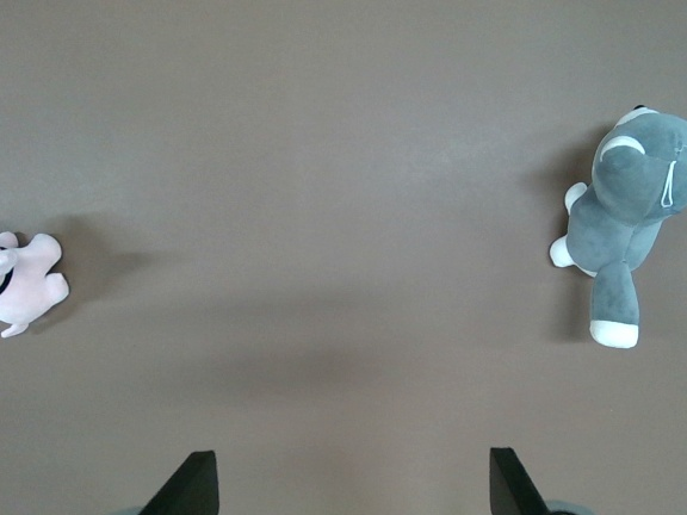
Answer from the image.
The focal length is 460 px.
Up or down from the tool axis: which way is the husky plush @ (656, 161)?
Up.
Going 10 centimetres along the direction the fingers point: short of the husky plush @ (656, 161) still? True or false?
True.
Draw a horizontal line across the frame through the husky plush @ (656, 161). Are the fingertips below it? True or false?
True.
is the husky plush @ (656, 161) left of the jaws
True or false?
False.
